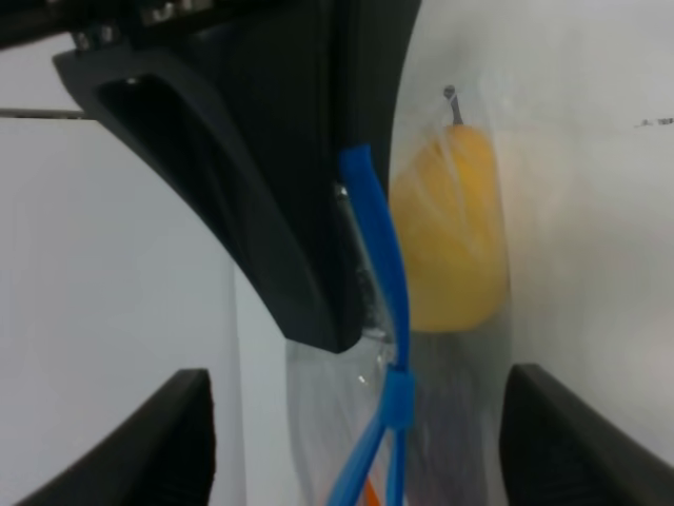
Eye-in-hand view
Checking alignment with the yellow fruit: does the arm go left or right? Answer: right
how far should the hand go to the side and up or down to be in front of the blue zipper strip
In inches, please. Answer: right: 0.1 / up: 1.1
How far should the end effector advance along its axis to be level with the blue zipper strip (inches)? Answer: 0.2
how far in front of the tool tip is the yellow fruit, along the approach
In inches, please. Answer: 4.6
